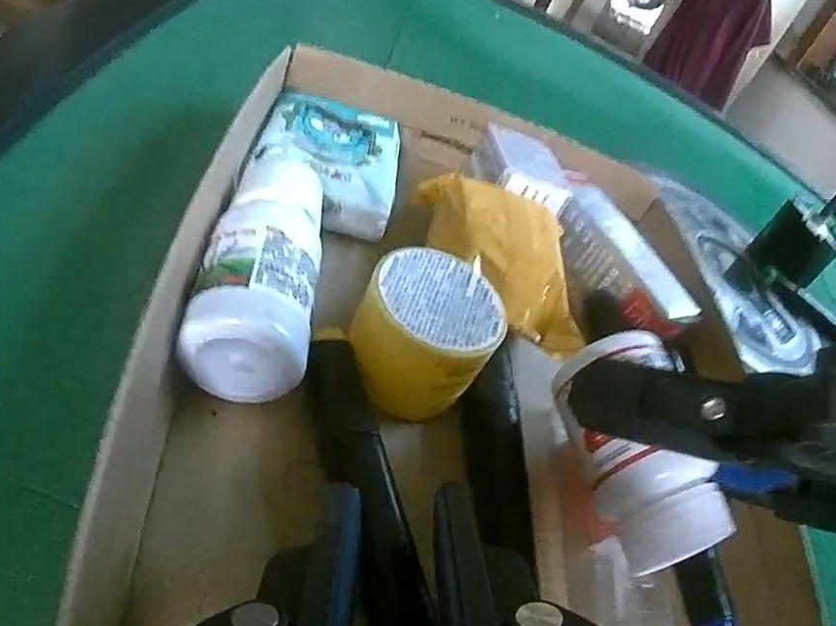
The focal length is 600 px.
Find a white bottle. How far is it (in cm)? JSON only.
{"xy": [242, 349], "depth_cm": 13.4}
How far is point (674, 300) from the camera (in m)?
0.218
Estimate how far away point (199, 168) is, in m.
0.210
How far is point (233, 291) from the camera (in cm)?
13.6
